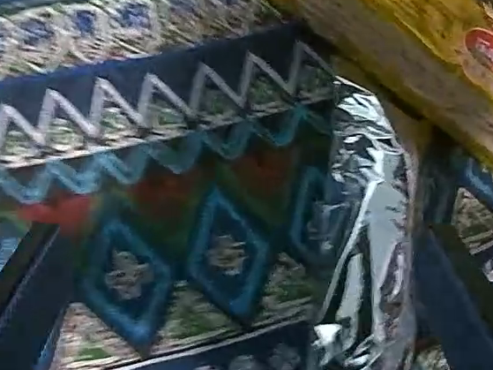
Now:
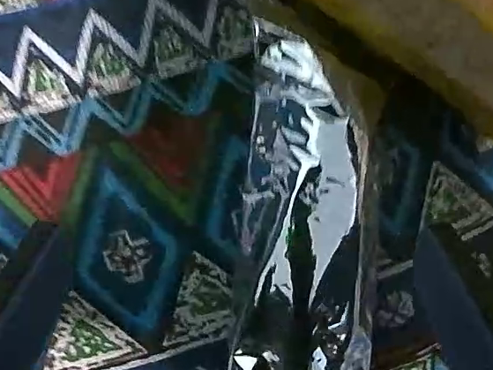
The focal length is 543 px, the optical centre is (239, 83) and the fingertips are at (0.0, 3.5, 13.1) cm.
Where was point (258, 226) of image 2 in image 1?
[336, 228]
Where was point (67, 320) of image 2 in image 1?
[175, 305]
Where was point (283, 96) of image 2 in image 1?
[355, 132]
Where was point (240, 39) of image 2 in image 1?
[317, 90]
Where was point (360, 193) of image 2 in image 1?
[410, 207]
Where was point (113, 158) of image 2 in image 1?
[220, 178]
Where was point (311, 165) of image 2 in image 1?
[378, 181]
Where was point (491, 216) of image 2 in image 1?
out of view
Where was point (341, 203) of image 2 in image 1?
[397, 213]
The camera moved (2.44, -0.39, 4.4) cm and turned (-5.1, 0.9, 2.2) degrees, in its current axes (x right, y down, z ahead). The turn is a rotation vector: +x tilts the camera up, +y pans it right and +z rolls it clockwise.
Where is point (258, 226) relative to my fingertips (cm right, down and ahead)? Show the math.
Match in image 1: (336, 228)
Lens distortion: small
Without the rotation = (336, 228) rotated by (5.1, -0.9, -2.2) degrees = (330, 173)
Parallax in x = 330 - 258 = 72 px
Pixels from centre = 330 - 239 = 91 px
Depth = (focal length * move right - pixels from centre * move ahead) / parallax = (543 * 2.44 - 91 * 4.4) / 72 = (1324.92 - 400.4) / 72 = 924.52 / 72 = 12.8 cm
Right of the camera = (x - centre x) * depth / focal length = (258 - 239) * 12.8 / 543 = 0.4 cm
Down from the camera = (y - centre y) * depth / focal length = (226 - 83) * 12.8 / 543 = 3.4 cm
From the fingertips = (right, down, depth) - fingertips = (0.4, 3.4, 12.8) - (0.0, 3.5, 13.1) = (0.4, -0.1, -0.3) cm
Would closing now pinch that exact spot? yes
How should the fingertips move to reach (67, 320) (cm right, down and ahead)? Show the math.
Match in image 1: (175, 305)
Lens distortion: too large to triangulate
Estimated depth: about 12.7 cm
Right of the camera: about -4.5 cm
Down from the camera: about 6.2 cm
From the fingertips = (right, down, depth) - fingertips = (-4.5, 6.2, 12.7) - (0.0, 3.5, 13.1) = (-4.5, 2.7, -0.4) cm
Would closing now pinch that exact spot? no
